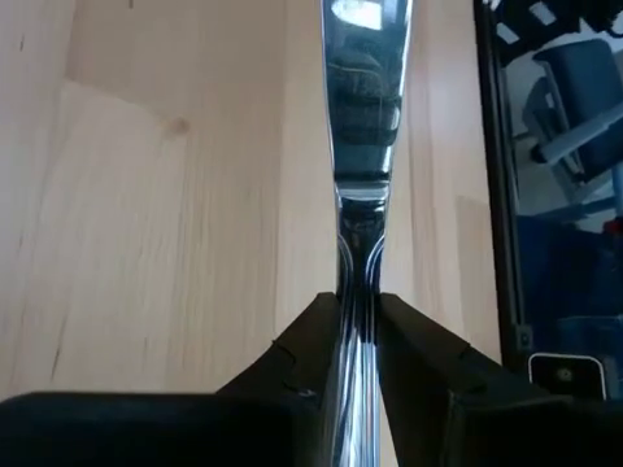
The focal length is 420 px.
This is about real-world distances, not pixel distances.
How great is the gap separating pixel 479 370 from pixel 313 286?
0.138 metres

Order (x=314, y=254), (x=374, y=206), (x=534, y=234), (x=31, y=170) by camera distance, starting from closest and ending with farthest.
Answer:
(x=374, y=206)
(x=31, y=170)
(x=314, y=254)
(x=534, y=234)

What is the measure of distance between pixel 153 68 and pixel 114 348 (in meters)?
0.110

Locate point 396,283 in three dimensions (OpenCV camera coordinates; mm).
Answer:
(47, 28, 235)

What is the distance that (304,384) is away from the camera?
0.198ft

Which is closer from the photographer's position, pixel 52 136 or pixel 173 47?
pixel 52 136

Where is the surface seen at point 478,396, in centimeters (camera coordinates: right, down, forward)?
(2.2, 2.2, 5.6)

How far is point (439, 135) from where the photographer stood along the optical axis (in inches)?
11.30

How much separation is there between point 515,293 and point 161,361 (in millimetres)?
254

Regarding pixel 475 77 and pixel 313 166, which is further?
pixel 475 77

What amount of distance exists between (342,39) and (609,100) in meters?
1.496

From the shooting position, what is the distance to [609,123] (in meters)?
1.193

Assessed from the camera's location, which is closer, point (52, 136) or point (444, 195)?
point (52, 136)

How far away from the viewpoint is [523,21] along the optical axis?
50.1 cm

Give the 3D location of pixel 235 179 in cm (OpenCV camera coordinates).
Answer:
(-3.3, -2.3, 18.3)

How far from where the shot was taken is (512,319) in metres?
0.293

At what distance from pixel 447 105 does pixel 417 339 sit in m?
0.261

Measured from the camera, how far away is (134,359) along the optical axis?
146 mm

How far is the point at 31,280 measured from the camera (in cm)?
13.1

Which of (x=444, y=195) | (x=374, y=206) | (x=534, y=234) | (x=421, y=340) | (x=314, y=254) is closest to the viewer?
(x=421, y=340)

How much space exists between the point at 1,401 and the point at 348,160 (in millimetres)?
123

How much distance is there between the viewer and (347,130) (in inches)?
3.63

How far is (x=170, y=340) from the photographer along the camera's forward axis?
0.154 m
